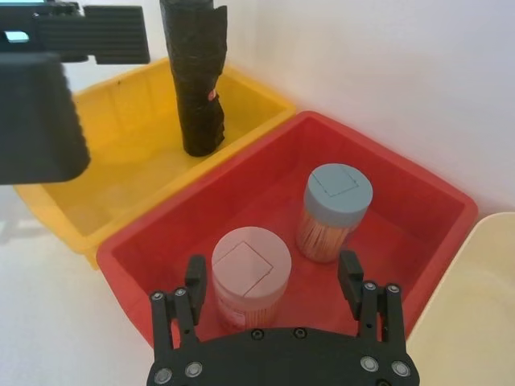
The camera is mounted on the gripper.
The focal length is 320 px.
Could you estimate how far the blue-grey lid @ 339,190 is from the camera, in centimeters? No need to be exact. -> 24 centimeters
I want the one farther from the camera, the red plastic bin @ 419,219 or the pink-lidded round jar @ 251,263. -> The red plastic bin
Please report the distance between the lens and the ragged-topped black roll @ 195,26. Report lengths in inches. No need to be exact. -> 10 inches
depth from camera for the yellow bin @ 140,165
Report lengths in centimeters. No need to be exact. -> 36 centimeters
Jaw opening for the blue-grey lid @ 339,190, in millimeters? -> 46 millimeters
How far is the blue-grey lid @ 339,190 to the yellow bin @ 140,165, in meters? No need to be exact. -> 0.23 meters
